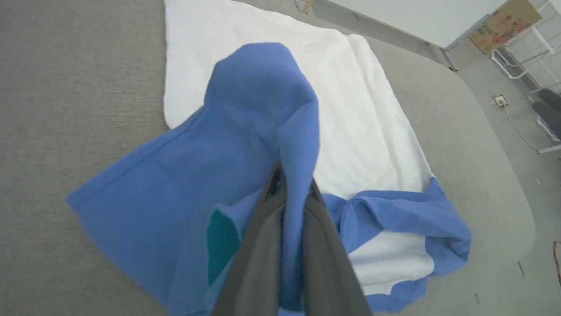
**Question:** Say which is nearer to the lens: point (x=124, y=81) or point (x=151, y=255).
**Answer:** point (x=151, y=255)

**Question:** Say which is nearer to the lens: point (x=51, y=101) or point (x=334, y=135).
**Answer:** point (x=51, y=101)

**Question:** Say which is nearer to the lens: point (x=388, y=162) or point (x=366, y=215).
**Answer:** point (x=366, y=215)

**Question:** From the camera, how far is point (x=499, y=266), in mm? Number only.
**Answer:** 359

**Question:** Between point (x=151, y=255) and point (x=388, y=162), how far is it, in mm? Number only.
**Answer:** 294

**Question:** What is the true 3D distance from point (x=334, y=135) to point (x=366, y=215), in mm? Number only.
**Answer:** 105

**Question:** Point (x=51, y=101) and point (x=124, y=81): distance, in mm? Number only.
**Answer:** 58

